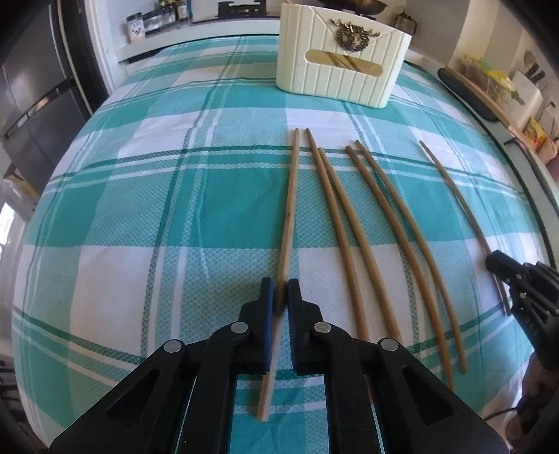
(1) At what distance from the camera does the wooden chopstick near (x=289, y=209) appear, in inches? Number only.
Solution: 6.0
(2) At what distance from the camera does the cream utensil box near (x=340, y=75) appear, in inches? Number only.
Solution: 8.1
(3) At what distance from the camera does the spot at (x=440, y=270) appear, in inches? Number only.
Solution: 5.3
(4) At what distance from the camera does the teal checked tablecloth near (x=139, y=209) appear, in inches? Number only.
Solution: 5.8
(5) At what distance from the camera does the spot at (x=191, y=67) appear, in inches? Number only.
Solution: 11.6
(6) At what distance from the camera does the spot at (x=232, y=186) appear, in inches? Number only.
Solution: 6.3
